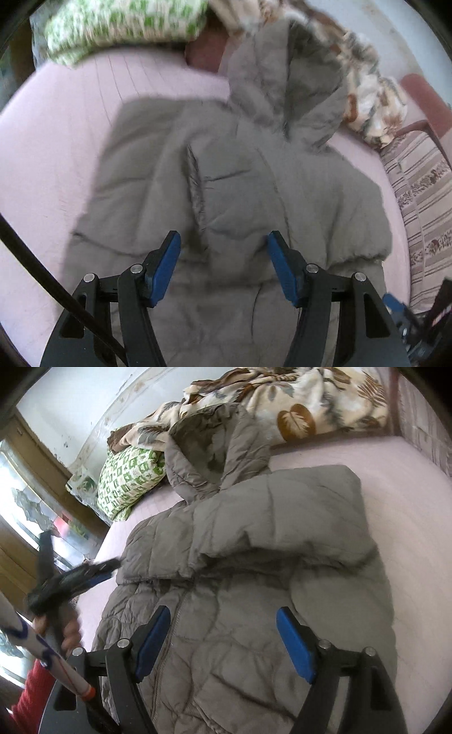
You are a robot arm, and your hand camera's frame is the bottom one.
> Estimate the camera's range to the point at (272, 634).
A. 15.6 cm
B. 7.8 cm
A
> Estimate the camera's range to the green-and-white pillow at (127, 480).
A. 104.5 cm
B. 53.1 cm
B
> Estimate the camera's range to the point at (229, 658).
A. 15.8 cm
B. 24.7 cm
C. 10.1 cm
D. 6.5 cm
A
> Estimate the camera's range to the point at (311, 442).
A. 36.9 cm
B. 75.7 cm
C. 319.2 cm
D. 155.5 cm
A
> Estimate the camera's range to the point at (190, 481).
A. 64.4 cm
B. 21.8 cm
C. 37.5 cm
C
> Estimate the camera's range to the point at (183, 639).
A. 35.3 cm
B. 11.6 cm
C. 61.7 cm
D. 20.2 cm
D
